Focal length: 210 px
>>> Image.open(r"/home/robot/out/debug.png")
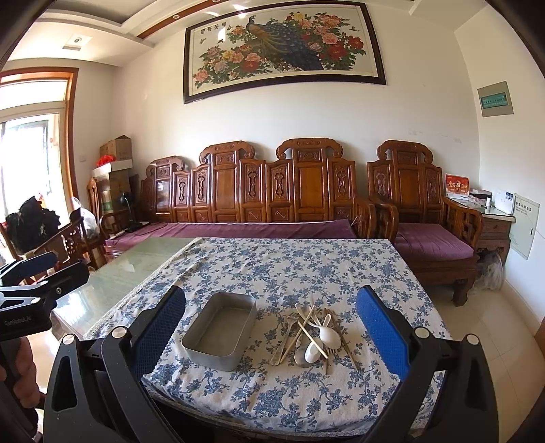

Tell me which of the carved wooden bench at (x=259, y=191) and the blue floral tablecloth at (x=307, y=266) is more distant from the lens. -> The carved wooden bench is farther.
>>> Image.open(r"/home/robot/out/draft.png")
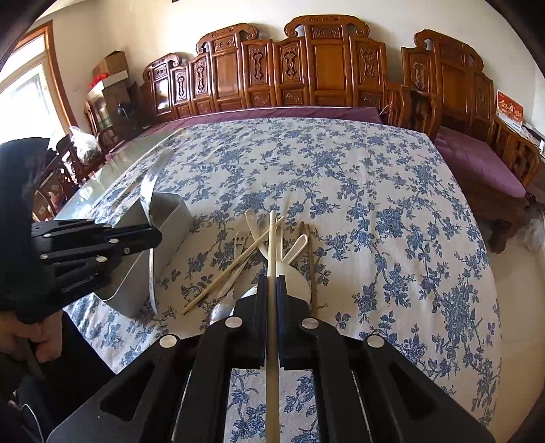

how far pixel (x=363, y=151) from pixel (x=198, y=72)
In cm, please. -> About 149.9cm.
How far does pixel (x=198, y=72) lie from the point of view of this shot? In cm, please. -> 120.2cm or so.
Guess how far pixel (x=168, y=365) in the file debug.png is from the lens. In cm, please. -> 35.0cm from the camera.
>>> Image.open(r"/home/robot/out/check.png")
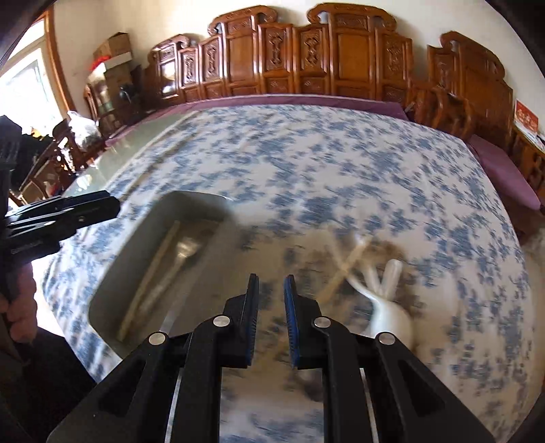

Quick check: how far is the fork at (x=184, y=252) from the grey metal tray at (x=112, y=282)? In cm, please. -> Around 10.5cm, point to point.
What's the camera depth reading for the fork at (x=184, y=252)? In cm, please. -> About 25.2cm from the camera.
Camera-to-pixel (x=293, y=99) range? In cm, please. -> That's 96.3cm.
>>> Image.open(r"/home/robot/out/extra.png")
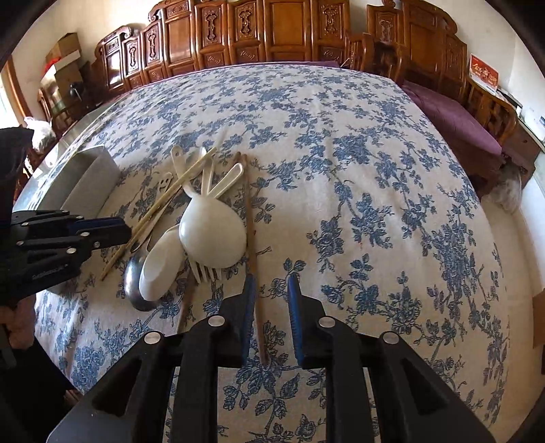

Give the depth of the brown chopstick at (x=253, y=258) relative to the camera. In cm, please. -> Maybe 16.2cm.
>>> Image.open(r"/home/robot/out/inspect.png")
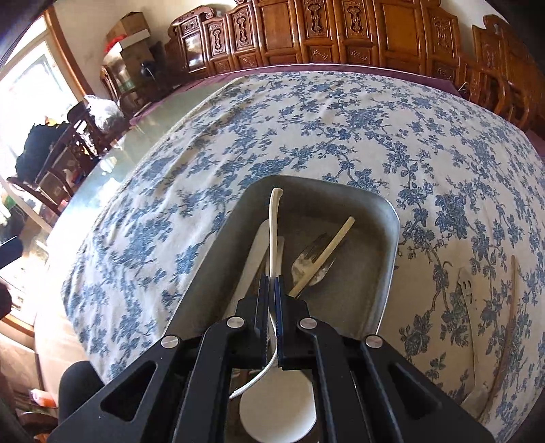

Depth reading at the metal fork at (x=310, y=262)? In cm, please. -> That's 15.9cm.
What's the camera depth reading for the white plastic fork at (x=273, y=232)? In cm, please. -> It's roughly 14.3cm from the lens.
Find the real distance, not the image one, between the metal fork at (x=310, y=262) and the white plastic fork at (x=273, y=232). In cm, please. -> Around 4.1cm.
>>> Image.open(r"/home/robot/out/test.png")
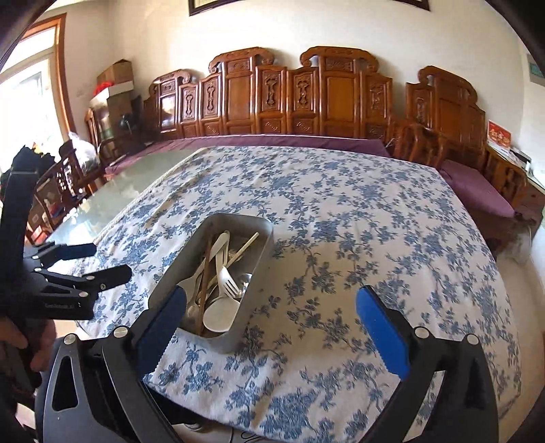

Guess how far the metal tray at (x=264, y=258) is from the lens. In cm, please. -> Somewhere near 28.9cm.
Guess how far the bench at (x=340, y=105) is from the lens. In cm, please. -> About 111.7cm.
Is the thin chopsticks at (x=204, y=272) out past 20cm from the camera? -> yes
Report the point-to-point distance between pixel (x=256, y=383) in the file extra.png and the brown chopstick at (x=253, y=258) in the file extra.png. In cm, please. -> Roughly 9.3cm in a straight line.
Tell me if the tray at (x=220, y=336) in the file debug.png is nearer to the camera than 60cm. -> yes
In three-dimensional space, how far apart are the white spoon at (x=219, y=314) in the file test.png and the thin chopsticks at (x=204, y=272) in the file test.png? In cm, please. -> They're about 7.4cm apart.
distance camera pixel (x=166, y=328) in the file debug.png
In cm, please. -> Roughly 8.6cm.
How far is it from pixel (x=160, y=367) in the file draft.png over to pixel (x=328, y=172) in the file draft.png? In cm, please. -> It's about 39.7cm.
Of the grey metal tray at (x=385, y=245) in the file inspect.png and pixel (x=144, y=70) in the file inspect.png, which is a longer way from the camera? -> Pixel (x=144, y=70) in the file inspect.png is more distant.
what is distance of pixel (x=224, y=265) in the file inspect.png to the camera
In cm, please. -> 16.0cm or so.
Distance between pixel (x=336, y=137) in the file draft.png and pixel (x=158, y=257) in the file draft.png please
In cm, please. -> Straight line: 49.4cm.
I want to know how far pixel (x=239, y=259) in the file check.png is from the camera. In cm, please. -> That's 24.5cm.
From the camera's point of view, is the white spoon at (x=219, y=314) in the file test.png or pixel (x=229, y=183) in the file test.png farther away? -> pixel (x=229, y=183) in the file test.png
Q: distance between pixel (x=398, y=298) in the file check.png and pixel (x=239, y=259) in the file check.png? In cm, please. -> It's about 18.7cm.
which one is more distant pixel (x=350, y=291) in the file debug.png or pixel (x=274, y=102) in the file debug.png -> That's pixel (x=274, y=102) in the file debug.png.
